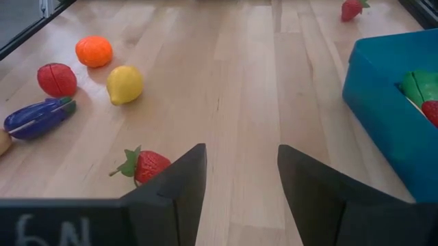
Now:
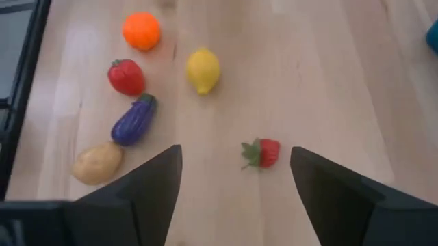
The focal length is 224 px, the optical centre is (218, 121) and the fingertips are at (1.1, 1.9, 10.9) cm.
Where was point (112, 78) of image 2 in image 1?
[39, 75]
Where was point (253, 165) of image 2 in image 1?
[127, 175]
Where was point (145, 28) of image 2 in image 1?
[94, 46]
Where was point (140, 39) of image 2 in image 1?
[87, 55]
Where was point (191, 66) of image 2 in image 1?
[112, 77]
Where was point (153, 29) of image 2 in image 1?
[101, 49]
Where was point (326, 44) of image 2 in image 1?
[251, 87]
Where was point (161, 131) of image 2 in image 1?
[65, 134]
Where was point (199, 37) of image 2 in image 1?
[143, 67]
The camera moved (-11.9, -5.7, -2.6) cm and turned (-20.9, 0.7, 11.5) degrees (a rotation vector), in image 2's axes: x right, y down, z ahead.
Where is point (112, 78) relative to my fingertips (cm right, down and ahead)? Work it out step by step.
Same point in image 1: (39, 75)
Lens distortion: small
Corrected for the turn = (39, 75) rotated by (20.9, -0.7, -11.5) degrees = (-3, 23)
Shift in x = -3 − 112 = -115 px
Pixels from centre = -3 − 218 = -221 px
Depth = (focal length × move right − pixels from centre × move ahead) / shift = (224 × (-11.9) − (-221) × (-2.6)) / (-115) = (-2665.6 − 574.6) / (-115) = -3240.2 / (-115) = 28.2 cm
Right of the camera ≈ -13.5 cm
Down from the camera ≈ -5.5 cm
From the fingertips = (right, down, depth) − fingertips = (-13.5, -5.5, 28.2) − (1.1, 1.9, 10.9) = (-14.6, -7.4, 17.3) cm
Is that point where the fingertips would close? no
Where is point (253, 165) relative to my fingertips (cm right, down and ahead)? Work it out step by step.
Same point in image 1: (127, 175)
Lens distortion: small
Corrected for the turn = (127, 175) rotated by (20.9, -0.7, -11.5) degrees = (131, 110)
Shift in x = 131 − 253 = -122 px
Pixels from centre = 131 − 218 = -87 px
Depth = (focal length × move right − pixels from centre × move ahead) / shift = (224 × (-11.9) − (-87) × (-2.6)) / (-122) = (-2665.6 − 226.2) / (-122) = -2891.8 / (-122) = 23.7 cm
Right of the camera = (x − centre x) × depth / focal length = (253 − 218) × 23.7 / 224 = 3.7 cm
Down from the camera = (y − centre y) × depth / focal length = (165 − 121) × 23.7 / 224 = 4.7 cm
From the fingertips = (right, down, depth) − fingertips = (3.7, 4.7, 23.7) − (1.1, 1.9, 10.9) = (2.6, 2.8, 12.8) cm
Is that point where the fingertips would close? no
